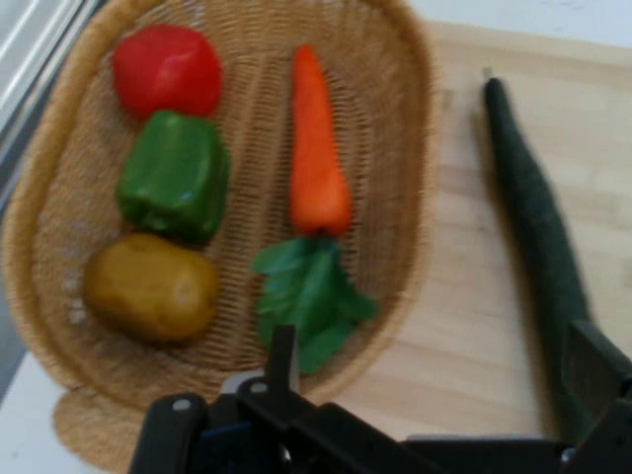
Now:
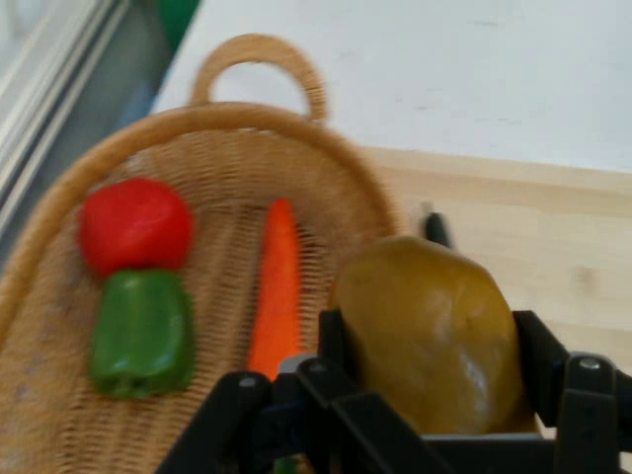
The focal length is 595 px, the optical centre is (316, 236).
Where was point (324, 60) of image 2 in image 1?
out of view
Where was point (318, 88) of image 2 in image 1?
out of view
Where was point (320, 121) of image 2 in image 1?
out of view
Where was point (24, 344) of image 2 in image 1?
[72, 174]
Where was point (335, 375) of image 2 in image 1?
on the gripper
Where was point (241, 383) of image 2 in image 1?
on the gripper
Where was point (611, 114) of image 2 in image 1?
out of view
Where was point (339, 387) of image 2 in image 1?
on the gripper
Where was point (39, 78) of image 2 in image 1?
out of view
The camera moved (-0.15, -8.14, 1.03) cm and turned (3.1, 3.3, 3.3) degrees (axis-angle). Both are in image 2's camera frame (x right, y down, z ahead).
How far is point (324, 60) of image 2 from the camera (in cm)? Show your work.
In image 1: out of view, so can't triangulate
Estimated depth ≈ 58.5 cm
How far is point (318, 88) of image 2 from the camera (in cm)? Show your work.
In image 1: out of view, so can't triangulate
Estimated depth ≈ 42.8 cm
